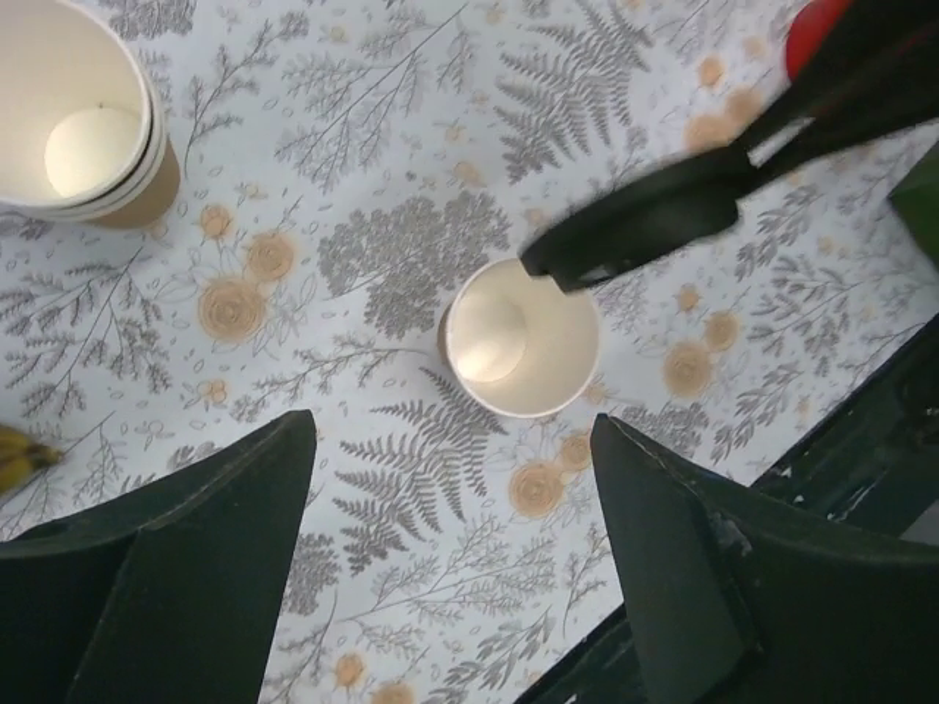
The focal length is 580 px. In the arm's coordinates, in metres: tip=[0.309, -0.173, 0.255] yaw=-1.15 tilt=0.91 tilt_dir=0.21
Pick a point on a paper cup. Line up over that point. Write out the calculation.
Paper cup: at (520, 341)
Spot straight below the gripper: (365, 386)
Error right in the picture ≈ 0.107 m
Error up in the picture ≈ 0.031 m
Picture right, in the arm's axes = (cos(yaw), sin(yaw)) = (cos(-1.15), sin(-1.15)) = (0.408, -0.913)
Picture up, in the arm's axes = (-sin(yaw), cos(yaw)) = (0.913, 0.408)
Move = error right * picture right + error up * picture up = 0.107 * (0.408, -0.913) + 0.031 * (0.913, 0.408) = (0.072, -0.085) m
New position = tip + move = (0.309, -0.173) + (0.072, -0.085) = (0.381, -0.258) m
Distance to move = sqrt(0.072^2 + (-0.085)^2) = 0.111 m
Lined up before moving (within 0.02 m)? 0.111 >= 0.02, so no
